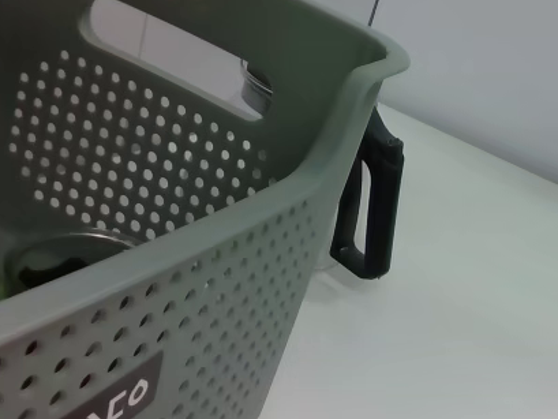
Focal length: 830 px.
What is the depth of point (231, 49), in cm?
39.3
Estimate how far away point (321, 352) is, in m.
0.48
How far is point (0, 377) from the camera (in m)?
0.19
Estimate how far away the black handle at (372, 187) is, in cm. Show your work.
Real size ~ 9.8 cm
Endpoints: (356, 274), (385, 126)
Apparent size = sqrt((385 - 356)**2 + (274 - 126)**2) = 151 px
Depth = focal length * real size / apparent size = 830 * 9.8 / 151 = 53.9 cm
